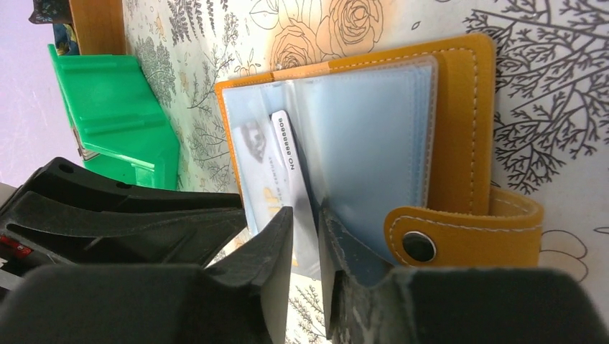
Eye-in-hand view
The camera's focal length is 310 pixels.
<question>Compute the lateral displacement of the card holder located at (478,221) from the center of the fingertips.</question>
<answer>right by 0.043m</answer>
